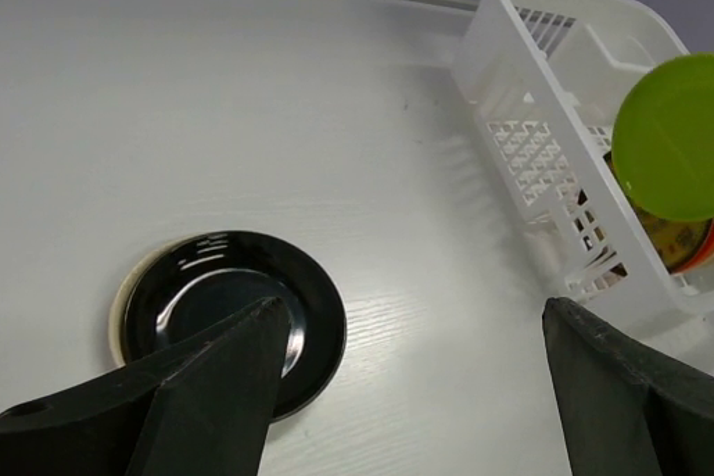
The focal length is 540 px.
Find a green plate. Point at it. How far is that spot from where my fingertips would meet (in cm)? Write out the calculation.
Where the fingertips would meet: at (413, 307), depth ~ 14.9 cm
Green plate: at (685, 164), depth ~ 49.1 cm
Forward = object depth - fingertip depth = 49.1 - 14.9 = 34.2 cm
Right of the fingertips ~ 23.3 cm
Down from the fingertips ~ -9.2 cm
Straight-line distance = sqrt(forward**2 + right**2 + down**2) = sqrt(34.2**2 + 23.3**2 + (-9.2)**2) = 42.4 cm
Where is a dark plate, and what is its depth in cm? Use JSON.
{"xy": [211, 275], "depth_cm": 40.4}
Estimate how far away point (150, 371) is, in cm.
9.3
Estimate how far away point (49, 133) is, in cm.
41.2
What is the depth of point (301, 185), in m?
0.49
